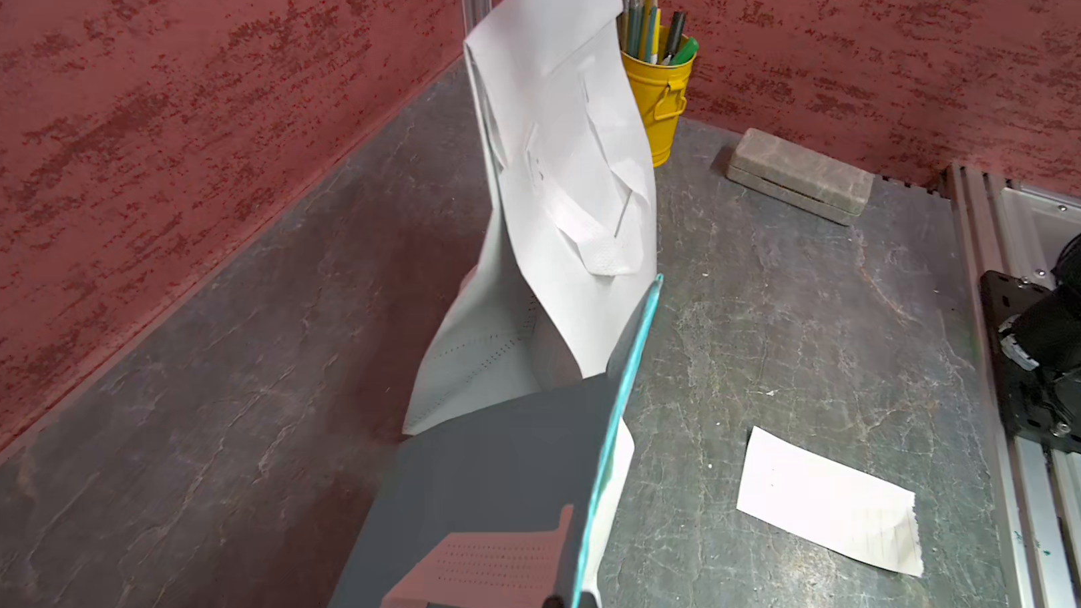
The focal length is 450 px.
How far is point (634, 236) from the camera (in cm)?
32.9
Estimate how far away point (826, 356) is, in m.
0.435
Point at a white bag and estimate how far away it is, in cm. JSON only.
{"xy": [558, 173], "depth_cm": 25.1}
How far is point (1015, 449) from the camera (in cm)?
39.6
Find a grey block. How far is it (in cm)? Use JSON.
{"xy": [798, 176], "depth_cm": 53.3}
